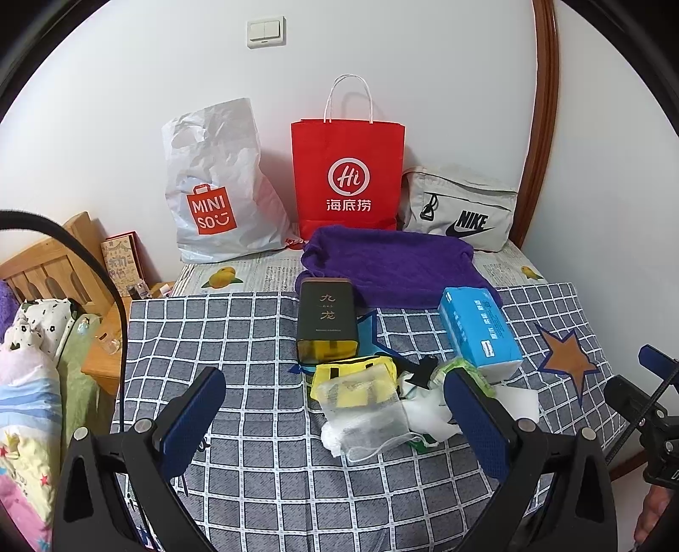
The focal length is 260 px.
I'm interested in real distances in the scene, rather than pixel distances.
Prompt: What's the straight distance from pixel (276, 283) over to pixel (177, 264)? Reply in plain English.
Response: I'd say 48.2 cm.

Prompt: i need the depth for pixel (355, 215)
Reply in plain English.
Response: The camera is 55.9 cm from pixel (355, 215).

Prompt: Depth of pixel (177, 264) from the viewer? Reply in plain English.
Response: 74.2 cm.

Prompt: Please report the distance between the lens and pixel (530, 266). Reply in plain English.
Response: It's about 57.0 cm away.

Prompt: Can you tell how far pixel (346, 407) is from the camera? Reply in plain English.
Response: 28.1 cm, roughly.

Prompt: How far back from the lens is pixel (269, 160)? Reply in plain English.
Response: Roughly 58.3 cm.

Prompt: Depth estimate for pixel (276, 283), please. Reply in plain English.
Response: It's roughly 49.0 cm from the lens.

